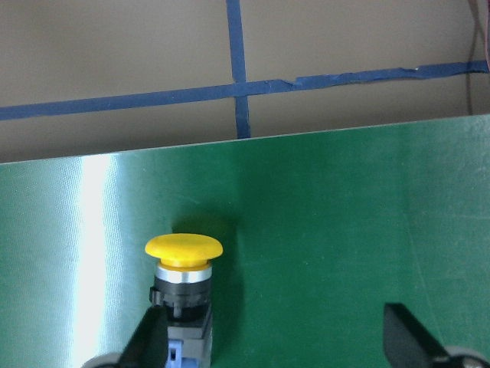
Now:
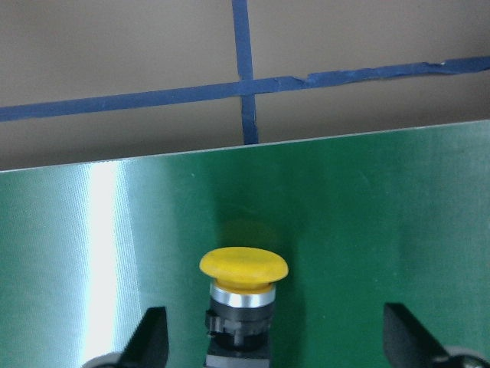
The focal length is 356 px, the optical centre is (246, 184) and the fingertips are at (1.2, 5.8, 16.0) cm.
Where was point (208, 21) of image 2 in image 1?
[205, 29]
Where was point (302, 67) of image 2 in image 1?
[291, 71]
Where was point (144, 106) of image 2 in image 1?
[146, 105]
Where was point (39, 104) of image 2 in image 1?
[48, 103]
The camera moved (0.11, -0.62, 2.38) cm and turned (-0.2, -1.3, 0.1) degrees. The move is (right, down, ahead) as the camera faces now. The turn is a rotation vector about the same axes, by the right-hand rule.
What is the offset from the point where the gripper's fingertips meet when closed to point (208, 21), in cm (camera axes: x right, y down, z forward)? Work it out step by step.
Match in image 1: (205, 29)
Lens distortion: small
Corrected for the turn = (205, 29) rotated by (0.2, 1.3, -0.1) degrees = (213, 28)
Shift in y = 28 - 21 = 7 px, too small to triangulate
Depth by eye ≈ 24.2 cm
Right of the camera = (x - centre x) × depth / focal length = (208 - 246) × 24.2 / 356 = -2.6 cm
Down from the camera = (y - centre y) × depth / focal length = (21 - 184) × 24.2 / 356 = -11.1 cm
Offset = (right, down, depth) - fingertips = (-2.6, -11.1, 24.2) - (1.2, 5.8, 16.0) = (-3.8, -16.9, 8.2) cm
Between the fingers? no
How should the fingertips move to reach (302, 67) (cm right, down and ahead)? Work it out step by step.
Match in image 1: (291, 71)
Lens distortion: small
Corrected for the turn = (291, 71) rotated by (0.2, 1.3, -0.1) degrees = (299, 69)
Shift in x = 299 - 302 = -3 px, too small to triangulate
Depth by eye ≈ 24.1 cm
Right of the camera = (x - centre x) × depth / focal length = (302 - 246) × 24.1 / 356 = 3.8 cm
Down from the camera = (y - centre y) × depth / focal length = (67 - 184) × 24.1 / 356 = -7.9 cm
Offset = (right, down, depth) - fingertips = (3.8, -7.9, 24.1) - (1.2, 5.8, 16.0) = (2.6, -13.7, 8.1) cm
Between the fingers? no
